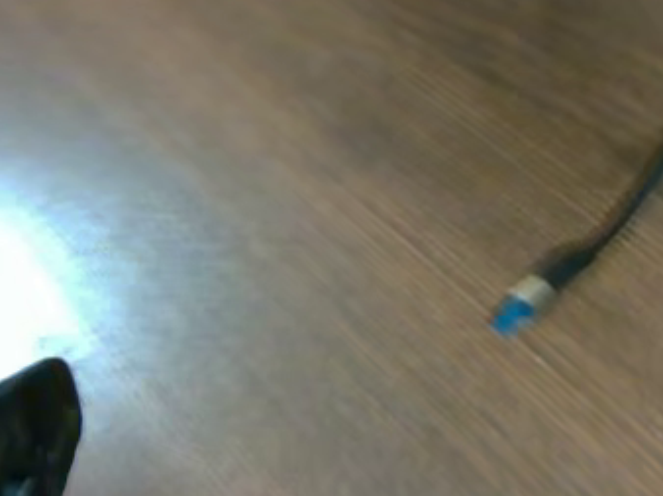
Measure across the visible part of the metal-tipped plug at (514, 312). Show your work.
Real size ≈ 2.2 cm
Edges: (496, 331), (546, 281)
Size in the image = √((546 - 496)² + (331 - 281)²) = 71 px
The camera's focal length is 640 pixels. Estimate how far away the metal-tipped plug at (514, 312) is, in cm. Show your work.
Depth = focal length × real size / size in the image = 640 × 2.2 / 71 = 19.8 cm
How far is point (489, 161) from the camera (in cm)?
22.0
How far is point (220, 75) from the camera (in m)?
0.259
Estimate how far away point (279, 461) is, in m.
0.204
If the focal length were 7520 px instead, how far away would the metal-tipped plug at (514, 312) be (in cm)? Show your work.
Depth = focal length × real size / size in the image = 7520 × 2.2 / 71 = 233.0 cm
